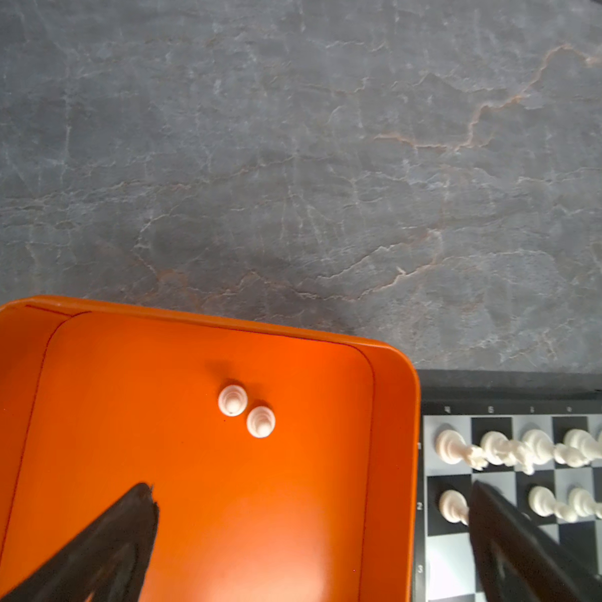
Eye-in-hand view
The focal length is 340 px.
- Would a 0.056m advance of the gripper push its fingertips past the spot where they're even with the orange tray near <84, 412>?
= nope
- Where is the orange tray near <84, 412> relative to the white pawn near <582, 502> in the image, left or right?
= left
